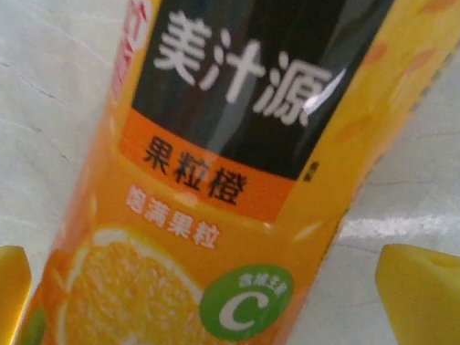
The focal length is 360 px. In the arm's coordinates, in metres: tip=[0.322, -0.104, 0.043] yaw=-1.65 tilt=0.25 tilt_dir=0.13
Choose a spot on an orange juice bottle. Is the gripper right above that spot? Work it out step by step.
Orange juice bottle: at (290, 32)
Going straight down, the gripper lands at: (205, 217)
Offset right in the image ≈ 0.013 m
Offset up in the image ≈ 0.056 m
Image right, in the arm's axes = (cos(yaw), sin(yaw)) = (cos(-1.65), sin(-1.65)) = (-0.079, -0.997)
Image up, in the arm's axes = (-sin(yaw), cos(yaw)) = (0.997, -0.079)
Move = offset right · image right + offset up · image up = 0.013 · (-0.079, -0.997) + 0.056 · (0.997, -0.079) = (0.055, -0.017) m
New position = tip + move = (0.322, -0.104) + (0.055, -0.017) = (0.377, -0.121) m
Length of the move = √(0.055² + (-0.017)²) = 0.058 m
Lined up (within 0.02 m)? 0.058 ≥ 0.02, so no
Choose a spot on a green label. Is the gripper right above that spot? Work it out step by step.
Green label: at (250, 297)
Going straight down, the gripper lands at: (205, 217)
Offset right in the image ≈ 0.009 m
Offset up in the image ≈ 0.015 m, after correcting for the viewing angle (in raw pixels, the point is below the landing spot)
Image right, in the arm's axes = (cos(yaw), sin(yaw)) = (cos(-1.65), sin(-1.65)) = (-0.079, -0.997)
Image up, in the arm's axes = (-sin(yaw), cos(yaw)) = (0.997, -0.079)
Move = offset right · image right + offset up · image up = 0.009 · (-0.079, -0.997) + 0.015 · (0.997, -0.079) = (0.014, -0.010) m
New position = tip + move = (0.322, -0.104) + (0.014, -0.010) = (0.336, -0.114) m
Length of the move = √(0.014² + (-0.010)²) = 0.017 m
Lined up (within 0.02 m)? 0.017 < 0.02, so yes
